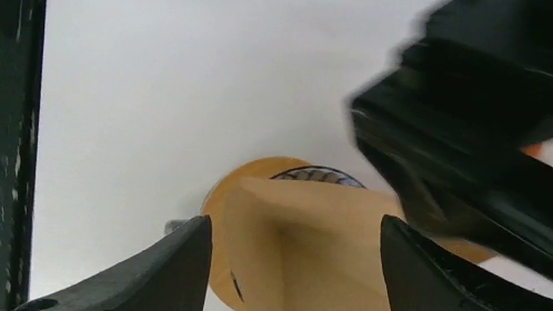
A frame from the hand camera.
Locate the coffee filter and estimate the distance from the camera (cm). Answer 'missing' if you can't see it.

315,274, 24.3 centimetres

